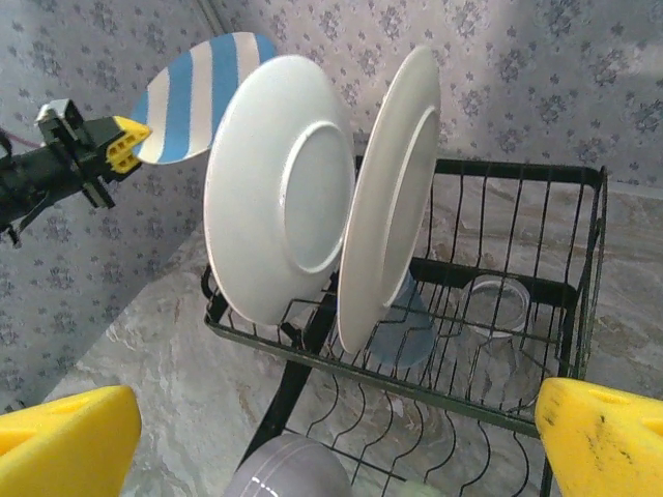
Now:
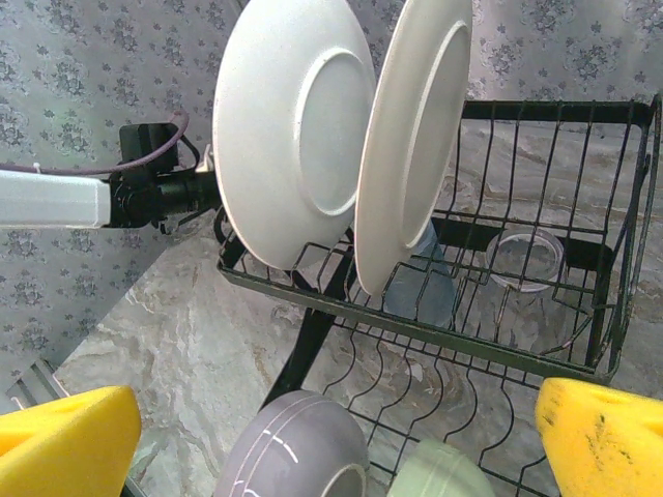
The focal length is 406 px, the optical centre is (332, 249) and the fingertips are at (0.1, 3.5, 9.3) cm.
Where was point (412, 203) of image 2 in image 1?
[391, 263]
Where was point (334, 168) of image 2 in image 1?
[315, 229]
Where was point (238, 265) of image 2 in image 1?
[225, 319]
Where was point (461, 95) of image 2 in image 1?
[434, 156]
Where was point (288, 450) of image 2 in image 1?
[275, 496]
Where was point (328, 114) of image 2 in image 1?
[311, 180]
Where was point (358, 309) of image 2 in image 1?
[341, 366]
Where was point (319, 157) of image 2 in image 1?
[302, 221]
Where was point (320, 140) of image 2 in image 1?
[303, 204]
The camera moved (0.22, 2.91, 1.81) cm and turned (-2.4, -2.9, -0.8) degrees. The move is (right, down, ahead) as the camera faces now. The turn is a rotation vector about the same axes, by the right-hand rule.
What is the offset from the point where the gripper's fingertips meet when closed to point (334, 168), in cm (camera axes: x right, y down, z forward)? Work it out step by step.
Same point in image 1: (315, 229)
Lens distortion: small
With the camera's turn undone = (315, 229) rotated by (2.4, 2.9, 0.8) degrees = (336, 212)
Disparity in y = 212 - 168 = 44 px
Pixels from centre = 212 - 249 = -37 px
Depth = (focal length * move down - pixels from centre * move ahead) / disparity = (406 * 2.91 - (-37) * 1.81) / 44 = (1181.46 - (-66.97)) / 44 = 1248.43 / 44 = 28.4 cm
Right of the camera = (x - centre x) * depth / focal length = (334 - 332) * 28.4 / 406 = 0.1 cm
Down from the camera = (y - centre y) * depth / focal length = (168 - 249) * 28.4 / 406 = -5.7 cm
From the fingertips = (right, down, depth) - fingertips = (0.1, -5.7, 28.4) - (0.1, 3.5, 9.3) = (0.0, -9.2, 19.1) cm
If I closed now, would that point be between the fingertips? no
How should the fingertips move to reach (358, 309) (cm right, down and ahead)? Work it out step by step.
Same point in image 1: (341, 366)
Lens distortion: small
With the camera's turn undone = (341, 366) rotated by (2.4, 2.9, 0.8) degrees = (360, 348)
Disparity in y = 348 - 309 = 39 px
Pixels from centre = 348 - 249 = 99 px
Depth = (focal length * move down - pixels from centre * move ahead) / disparity = (406 * 2.91 - 99 * 1.81) / 39 = (1181.46 - 179.19) / 39 = 1002.27 / 39 = 25.7 cm
Right of the camera = (x - centre x) * depth / focal length = (358 - 332) * 25.7 / 406 = 1.6 cm
Down from the camera = (y - centre y) * depth / focal length = (309 - 249) * 25.7 / 406 = 3.8 cm
From the fingertips = (right, down, depth) - fingertips = (1.6, 3.8, 25.7) - (0.1, 3.5, 9.3) = (1.5, 0.3, 16.4) cm
If I closed now, would that point be between the fingertips? no
